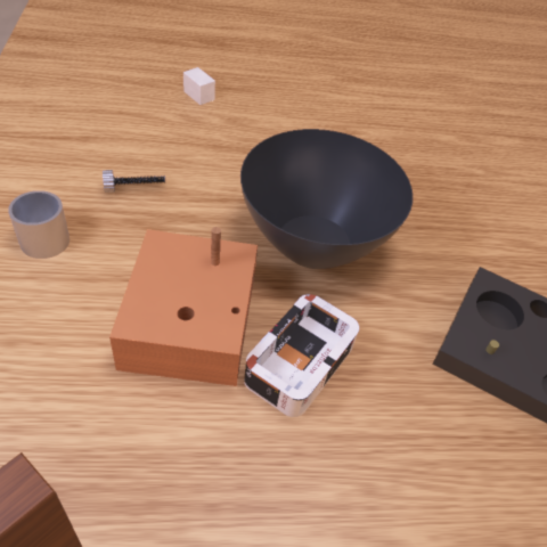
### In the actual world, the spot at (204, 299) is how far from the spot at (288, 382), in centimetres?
10

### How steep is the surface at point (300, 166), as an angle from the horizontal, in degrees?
62

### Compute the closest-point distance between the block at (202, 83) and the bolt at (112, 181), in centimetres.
16

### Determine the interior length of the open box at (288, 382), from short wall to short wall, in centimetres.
8

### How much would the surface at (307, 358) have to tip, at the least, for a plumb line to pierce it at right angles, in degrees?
0

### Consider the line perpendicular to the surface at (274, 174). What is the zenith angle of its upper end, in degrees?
62

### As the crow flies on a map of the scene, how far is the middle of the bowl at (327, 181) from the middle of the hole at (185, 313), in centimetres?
18

